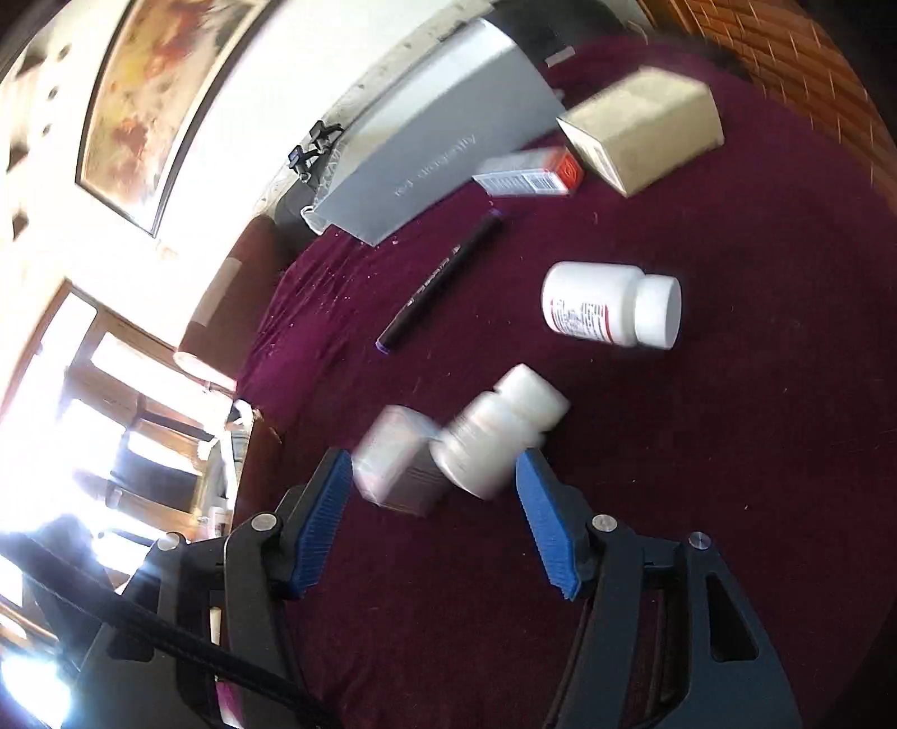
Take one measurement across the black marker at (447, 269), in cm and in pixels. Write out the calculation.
Actual span ≈ 14.5 cm
Edge pixels: (377, 348), (500, 211)
Span in pixels = √((500 - 377)² + (348 - 211)²) = 184 px
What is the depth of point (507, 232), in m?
0.244
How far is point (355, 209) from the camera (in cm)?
35.3
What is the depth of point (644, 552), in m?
0.065
